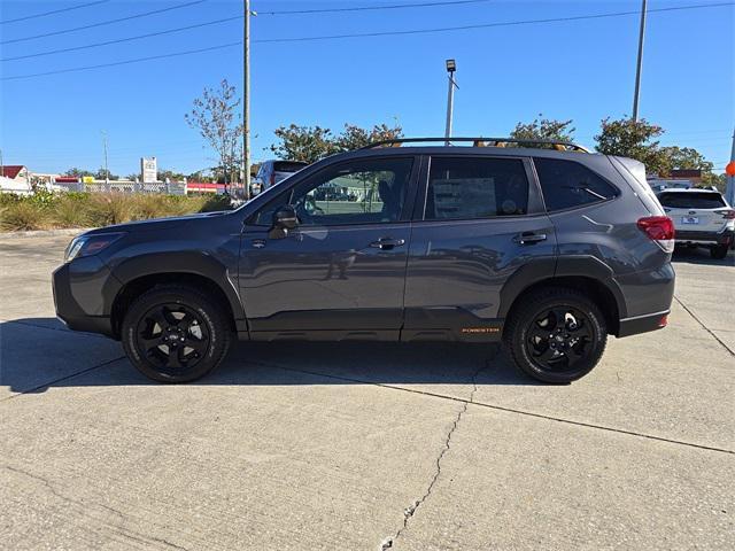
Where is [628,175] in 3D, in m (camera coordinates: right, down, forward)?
(2.07, -0.79, 4.28)

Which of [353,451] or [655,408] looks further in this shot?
[655,408]

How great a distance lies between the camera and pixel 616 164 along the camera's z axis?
4324 millimetres

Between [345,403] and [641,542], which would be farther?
[345,403]

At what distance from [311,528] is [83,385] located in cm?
264

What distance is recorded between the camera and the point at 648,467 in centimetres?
311

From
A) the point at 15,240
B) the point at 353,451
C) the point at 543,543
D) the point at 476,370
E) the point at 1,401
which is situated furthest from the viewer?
the point at 15,240

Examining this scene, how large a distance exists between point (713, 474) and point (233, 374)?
340cm

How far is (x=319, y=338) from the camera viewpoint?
4.24 meters

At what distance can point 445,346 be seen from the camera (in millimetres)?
5383

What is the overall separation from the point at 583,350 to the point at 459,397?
109 cm

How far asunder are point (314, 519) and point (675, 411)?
2.79m

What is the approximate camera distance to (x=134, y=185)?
26297 mm

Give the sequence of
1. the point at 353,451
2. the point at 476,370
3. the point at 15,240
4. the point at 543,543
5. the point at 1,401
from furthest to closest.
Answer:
the point at 15,240
the point at 476,370
the point at 1,401
the point at 353,451
the point at 543,543

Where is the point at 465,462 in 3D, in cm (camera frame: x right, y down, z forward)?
(57, 109, 315)

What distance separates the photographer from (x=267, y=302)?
163 inches

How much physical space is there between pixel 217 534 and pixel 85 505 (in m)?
0.74

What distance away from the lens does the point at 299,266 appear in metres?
4.06

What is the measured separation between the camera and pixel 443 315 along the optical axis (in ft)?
13.6

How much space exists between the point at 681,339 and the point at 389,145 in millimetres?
3828

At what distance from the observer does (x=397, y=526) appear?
2.56 metres

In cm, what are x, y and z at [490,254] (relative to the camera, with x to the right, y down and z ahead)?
(93, -16, 405)

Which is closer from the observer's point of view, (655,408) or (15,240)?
(655,408)
